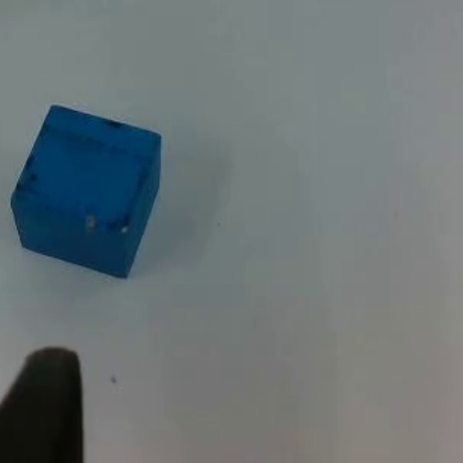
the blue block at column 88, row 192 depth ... 37.3 centimetres
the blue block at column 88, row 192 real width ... 5.9 centimetres
